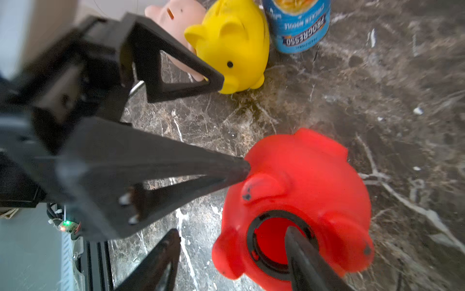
Which way should you move, and how far in each direction, so you point directly at the yellow piggy bank @ (230, 40)?
A: 0.00 m to the left, 0.10 m down B: 0.00 m to the left, 0.10 m up
B

To center the gripper's aim on the red piggy bank @ (302, 188), which vertical direction in the camera picture?
A: down B: up
B

Report the depth value at the yellow piggy bank @ (230, 40).
A: 0.59 m B: 0.19 m C: 0.33 m D: 1.05 m
B

Compute the lateral displacement of the red piggy bank @ (302, 188) from the center of the fingertips.
A: 0.04 m to the left B: 0.04 m to the right
B

